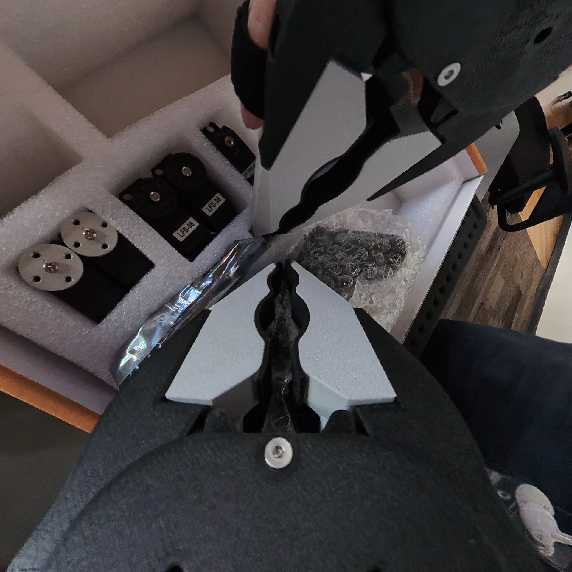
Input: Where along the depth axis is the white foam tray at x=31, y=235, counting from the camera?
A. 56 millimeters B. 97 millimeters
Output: B
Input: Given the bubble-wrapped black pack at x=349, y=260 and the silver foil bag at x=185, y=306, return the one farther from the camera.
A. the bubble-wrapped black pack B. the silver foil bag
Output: A
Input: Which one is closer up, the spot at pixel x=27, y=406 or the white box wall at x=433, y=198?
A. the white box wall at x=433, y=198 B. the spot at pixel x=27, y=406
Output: B
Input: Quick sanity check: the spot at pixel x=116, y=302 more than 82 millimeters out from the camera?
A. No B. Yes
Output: B
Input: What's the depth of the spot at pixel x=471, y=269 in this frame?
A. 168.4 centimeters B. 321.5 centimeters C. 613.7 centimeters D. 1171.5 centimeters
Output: A
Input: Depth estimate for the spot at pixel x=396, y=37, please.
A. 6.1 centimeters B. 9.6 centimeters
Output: A
